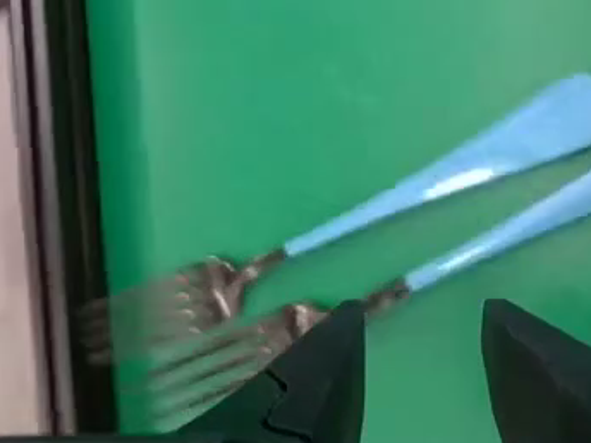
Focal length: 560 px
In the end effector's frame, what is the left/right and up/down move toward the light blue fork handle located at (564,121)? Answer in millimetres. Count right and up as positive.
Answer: 34, 35
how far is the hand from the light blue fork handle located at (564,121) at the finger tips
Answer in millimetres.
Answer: 59
